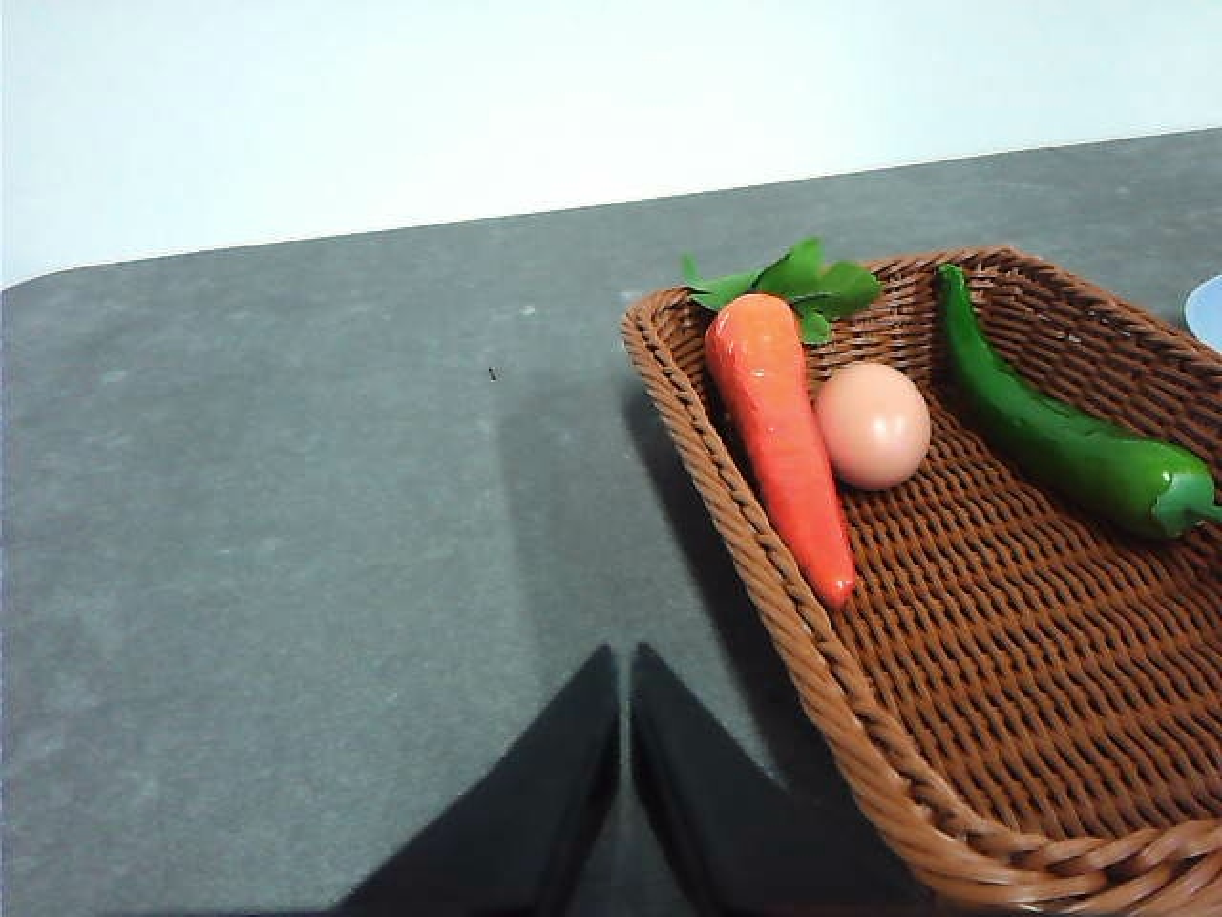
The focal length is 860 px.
### I'd like to know the width of the egg at pixel [875, 423]. Answer in cm. Return JSON.
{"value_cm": 4.1}

### How much distance separates the camera from the green chili pepper at pixel [1058, 430]? Answer in cm. Return JSON.
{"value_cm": 32.6}

